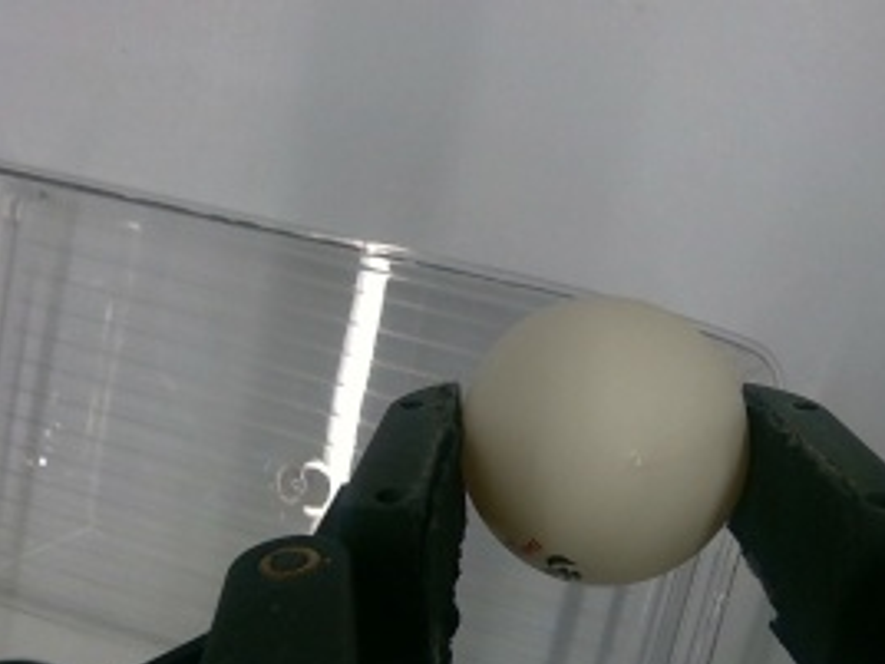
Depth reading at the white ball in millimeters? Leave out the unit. 76
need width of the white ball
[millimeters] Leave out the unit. 33
